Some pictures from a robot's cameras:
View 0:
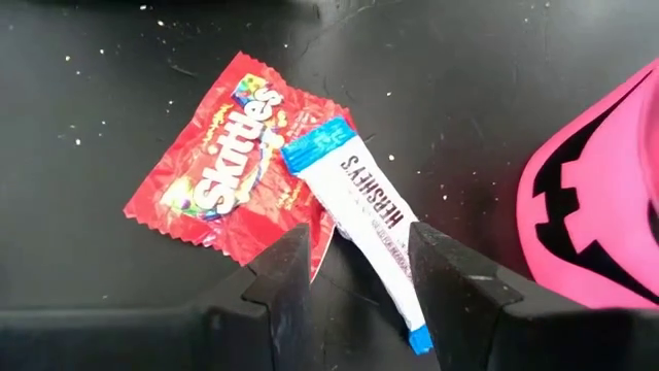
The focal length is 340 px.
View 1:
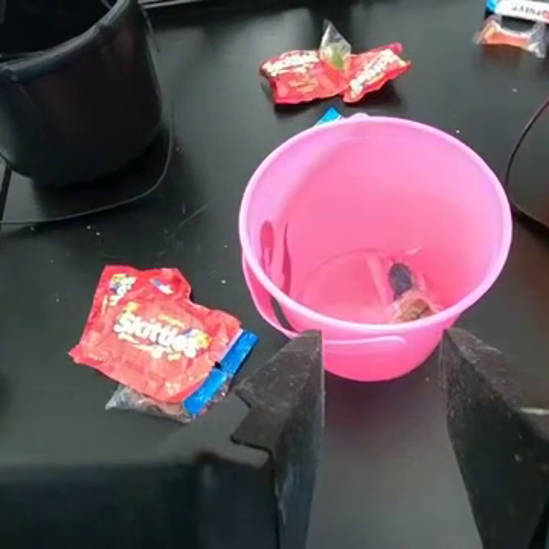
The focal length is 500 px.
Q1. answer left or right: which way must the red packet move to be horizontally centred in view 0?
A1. Right

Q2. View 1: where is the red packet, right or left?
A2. Right

